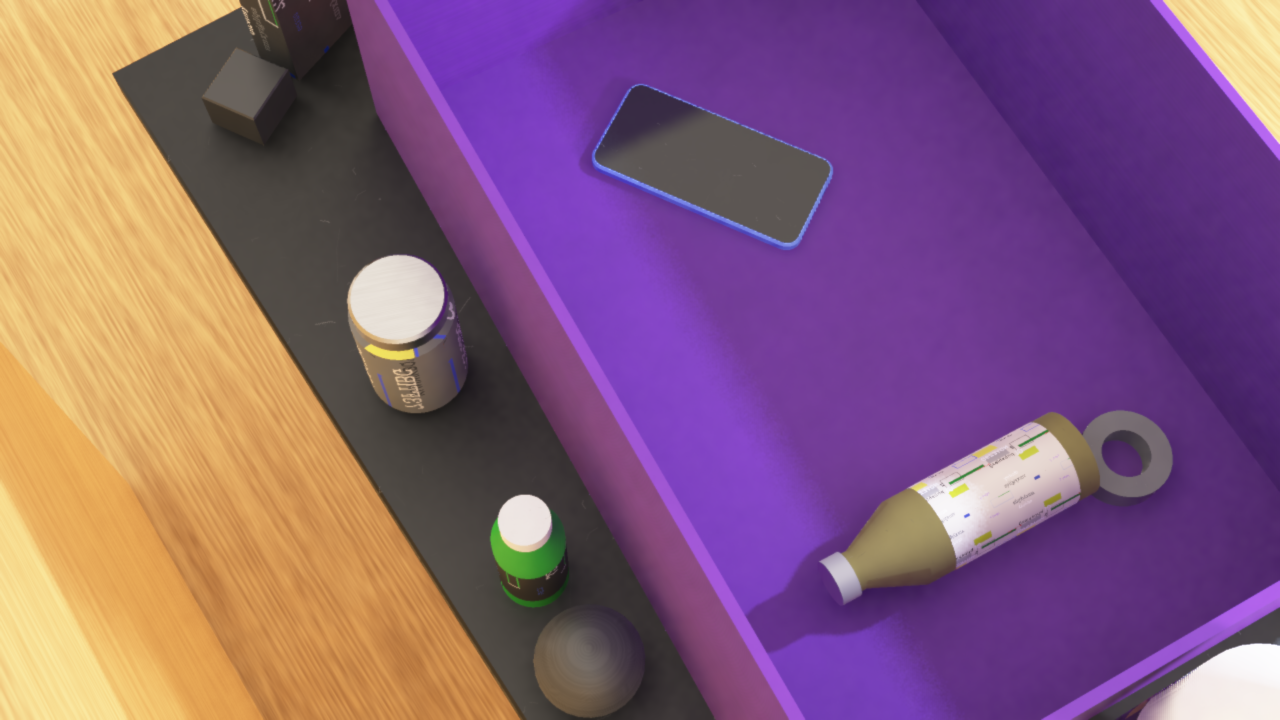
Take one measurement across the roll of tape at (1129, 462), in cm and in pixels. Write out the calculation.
Real size ≈ 6.2 cm
Edges: (1121, 411), (1136, 504)
Apparent size = √((1136 − 1121)² + (504 − 411)²) = 94 px
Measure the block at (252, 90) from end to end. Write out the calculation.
Real size ≈ 5.5 cm
Edges: (228, 128), (271, 63)
Apparent size = √((271 − 228)² + (128 − 63)²) = 78 px
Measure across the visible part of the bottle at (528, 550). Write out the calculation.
Real size ≈ 4.2 cm
Edges: (494, 555), (566, 546)
Apparent size = √((566 − 494)² + (555 − 546)²) = 73 px
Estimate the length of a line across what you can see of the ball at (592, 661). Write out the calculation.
Real size ≈ 6.4 cm
Edges: (534, 661), (644, 661)
Apparent size = 644 − 534 = 110 px
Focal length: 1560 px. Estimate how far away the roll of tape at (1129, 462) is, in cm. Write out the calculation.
Depth = focal length × real size ÷ apparent size = 1560 × 6.2 ÷ 94 = 102.9 cm
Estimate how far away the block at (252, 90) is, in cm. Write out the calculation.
Depth = focal length × real size ÷ apparent size = 1560 × 5.5 ÷ 78 = 110.0 cm
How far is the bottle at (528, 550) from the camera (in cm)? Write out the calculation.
Depth = focal length × real size ÷ apparent size = 1560 × 4.2 ÷ 73 = 89.8 cm
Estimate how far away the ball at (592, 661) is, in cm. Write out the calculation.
Depth = focal length × real size ÷ apparent size = 1560 × 6.4 ÷ 110 = 90.8 cm
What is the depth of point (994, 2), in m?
1.059
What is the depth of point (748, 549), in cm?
99.2
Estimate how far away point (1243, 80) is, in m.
1.904
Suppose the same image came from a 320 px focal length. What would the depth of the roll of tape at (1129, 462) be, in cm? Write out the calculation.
Depth = focal length × real size ÷ apparent size = 320 × 6.2 ÷ 94 = 21.1 cm
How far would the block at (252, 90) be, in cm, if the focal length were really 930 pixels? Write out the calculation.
Depth = focal length × real size ÷ apparent size = 930 × 5.5 ÷ 78 = 65.6 cm
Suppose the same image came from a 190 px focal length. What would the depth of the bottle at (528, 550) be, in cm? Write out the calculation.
Depth = focal length × real size ÷ apparent size = 190 × 4.2 ÷ 73 = 10.9 cm
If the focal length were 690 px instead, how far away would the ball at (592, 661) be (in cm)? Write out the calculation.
Depth = focal length × real size ÷ apparent size = 690 × 6.4 ÷ 110 = 40.1 cm
